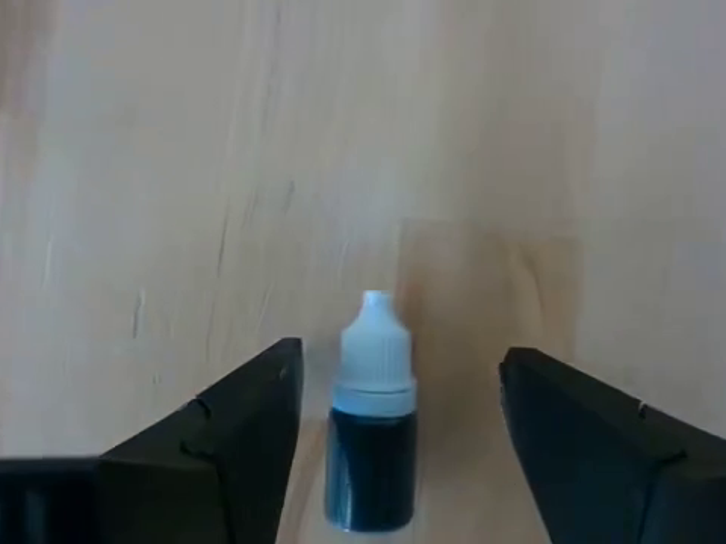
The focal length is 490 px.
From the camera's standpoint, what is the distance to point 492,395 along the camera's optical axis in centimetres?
12.0

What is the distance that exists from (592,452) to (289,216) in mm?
82

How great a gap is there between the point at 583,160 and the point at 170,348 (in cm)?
11.3

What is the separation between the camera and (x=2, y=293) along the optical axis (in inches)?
4.56

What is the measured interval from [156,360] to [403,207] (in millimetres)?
70

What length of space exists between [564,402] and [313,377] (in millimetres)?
60

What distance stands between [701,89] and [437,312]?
9.0 centimetres

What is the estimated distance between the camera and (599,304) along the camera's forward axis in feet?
0.403

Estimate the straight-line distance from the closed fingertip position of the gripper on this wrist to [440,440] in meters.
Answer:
0.025

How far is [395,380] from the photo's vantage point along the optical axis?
0.104m

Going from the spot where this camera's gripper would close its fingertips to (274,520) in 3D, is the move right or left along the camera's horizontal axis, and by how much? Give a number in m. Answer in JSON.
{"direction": "left", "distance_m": 0.025}

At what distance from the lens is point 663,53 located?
0.417ft

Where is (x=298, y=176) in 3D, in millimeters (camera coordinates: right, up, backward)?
(-16, 24, -121)

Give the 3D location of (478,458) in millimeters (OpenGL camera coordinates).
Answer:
(28, -46, -119)

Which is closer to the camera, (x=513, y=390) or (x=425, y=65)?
(x=513, y=390)

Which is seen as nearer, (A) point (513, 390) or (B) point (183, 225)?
(A) point (513, 390)

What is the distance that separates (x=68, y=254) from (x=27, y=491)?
0.097 m

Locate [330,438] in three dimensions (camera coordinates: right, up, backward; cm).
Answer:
(-0.7, -3.6, -10.4)

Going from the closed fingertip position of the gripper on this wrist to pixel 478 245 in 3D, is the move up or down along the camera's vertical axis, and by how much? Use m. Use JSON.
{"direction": "up", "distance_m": 0.027}

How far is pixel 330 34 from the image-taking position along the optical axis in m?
0.123

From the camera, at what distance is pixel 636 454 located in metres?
0.063

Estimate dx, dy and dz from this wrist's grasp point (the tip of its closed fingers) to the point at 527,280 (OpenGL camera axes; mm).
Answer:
(31, 18, -13)

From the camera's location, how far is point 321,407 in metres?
0.118

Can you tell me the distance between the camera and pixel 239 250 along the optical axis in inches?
4.69
